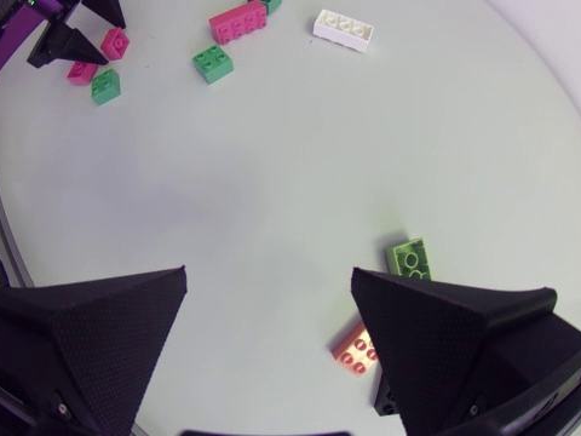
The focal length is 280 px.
The z-distance from the camera to the lime brick at column 410, row 257 is 22.3 cm.
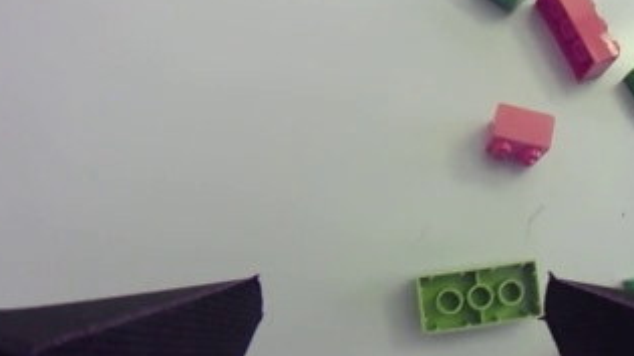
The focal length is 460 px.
The z-distance from the camera to the long lime-green plastic brick at column 480, row 296 is 22.0 cm.
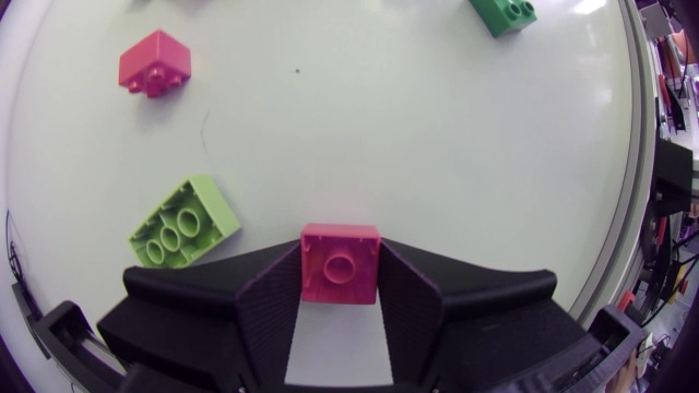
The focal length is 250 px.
The z-distance from the camera to the spot at pixel column 296, row 365 is 12.5 cm.
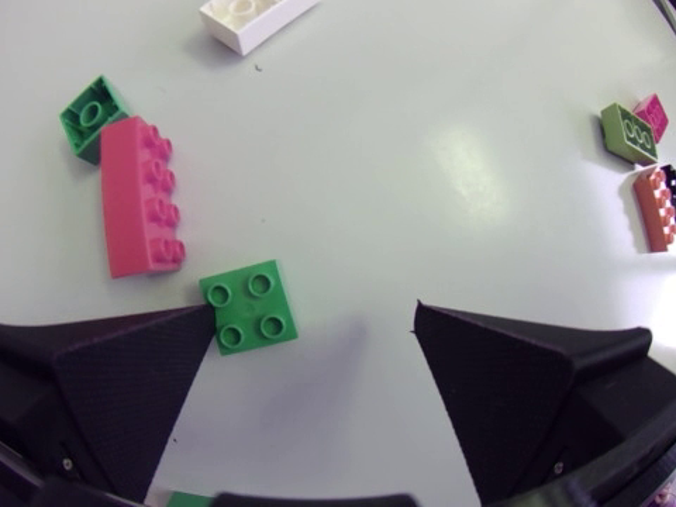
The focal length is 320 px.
The z-distance from the camera to the spot at pixel column 366, row 182 is 14.1 cm.
